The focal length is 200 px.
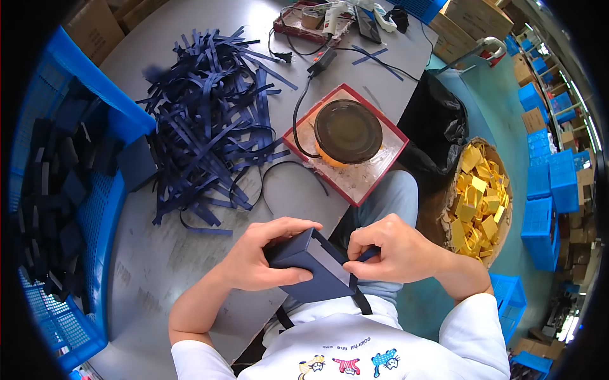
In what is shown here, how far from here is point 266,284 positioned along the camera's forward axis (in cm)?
19.1

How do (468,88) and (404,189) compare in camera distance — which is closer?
(404,189)

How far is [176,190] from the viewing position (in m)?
0.308

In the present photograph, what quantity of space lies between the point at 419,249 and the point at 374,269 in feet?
0.176

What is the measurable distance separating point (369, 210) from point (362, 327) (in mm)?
324

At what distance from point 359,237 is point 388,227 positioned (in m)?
0.035

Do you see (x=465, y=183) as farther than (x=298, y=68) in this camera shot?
Yes

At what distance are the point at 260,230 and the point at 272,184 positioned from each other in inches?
6.45

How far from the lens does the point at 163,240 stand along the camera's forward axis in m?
0.308

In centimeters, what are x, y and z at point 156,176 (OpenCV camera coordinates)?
(-32.1, -3.6, 30.9)

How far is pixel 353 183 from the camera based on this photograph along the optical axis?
37.5 centimetres

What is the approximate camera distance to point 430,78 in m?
0.709

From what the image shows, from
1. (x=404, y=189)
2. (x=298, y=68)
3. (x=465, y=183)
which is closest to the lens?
(x=298, y=68)

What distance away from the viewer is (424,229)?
0.798m

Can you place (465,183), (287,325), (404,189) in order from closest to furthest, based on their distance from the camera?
(287,325)
(404,189)
(465,183)

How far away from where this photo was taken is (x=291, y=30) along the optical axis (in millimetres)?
378

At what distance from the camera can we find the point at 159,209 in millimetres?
304

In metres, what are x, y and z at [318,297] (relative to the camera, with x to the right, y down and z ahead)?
(0.007, 0.132, 0.225)

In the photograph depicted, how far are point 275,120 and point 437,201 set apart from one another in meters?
0.735

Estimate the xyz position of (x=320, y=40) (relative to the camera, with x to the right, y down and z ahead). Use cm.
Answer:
(2.0, -39.8, 39.3)

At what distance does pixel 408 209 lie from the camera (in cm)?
45.2

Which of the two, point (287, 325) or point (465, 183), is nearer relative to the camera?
point (287, 325)

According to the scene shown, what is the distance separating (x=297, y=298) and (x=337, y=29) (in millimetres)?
666
